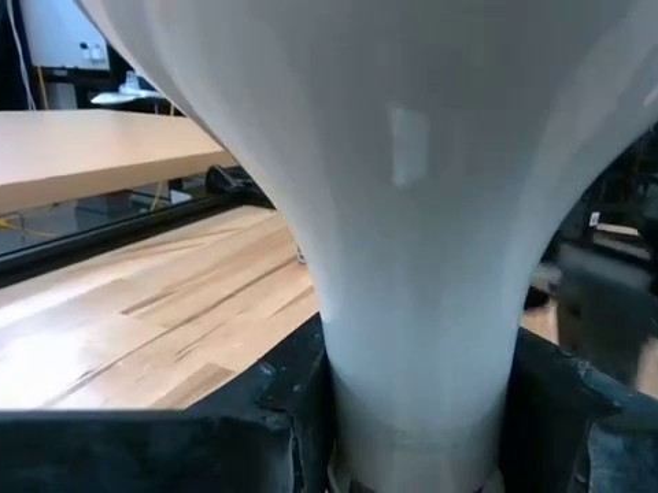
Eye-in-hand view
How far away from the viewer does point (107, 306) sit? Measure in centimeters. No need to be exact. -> It's 28cm away.
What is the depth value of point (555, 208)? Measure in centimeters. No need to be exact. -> I'd estimate 6cm.
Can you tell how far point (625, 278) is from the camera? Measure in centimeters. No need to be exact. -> That's 15cm.
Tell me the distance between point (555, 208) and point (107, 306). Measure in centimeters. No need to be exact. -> It comes to 28cm.
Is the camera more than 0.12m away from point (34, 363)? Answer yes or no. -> Yes.
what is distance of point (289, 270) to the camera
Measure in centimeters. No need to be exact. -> The camera is 32cm from point (289, 270).
